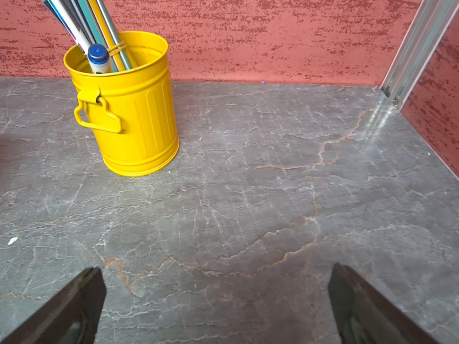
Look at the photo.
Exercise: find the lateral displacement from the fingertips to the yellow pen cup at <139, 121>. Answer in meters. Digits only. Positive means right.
-0.071
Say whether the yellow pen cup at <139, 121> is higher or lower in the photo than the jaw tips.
higher
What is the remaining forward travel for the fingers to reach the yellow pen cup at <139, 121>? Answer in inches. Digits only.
5.8
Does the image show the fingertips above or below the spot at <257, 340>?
above
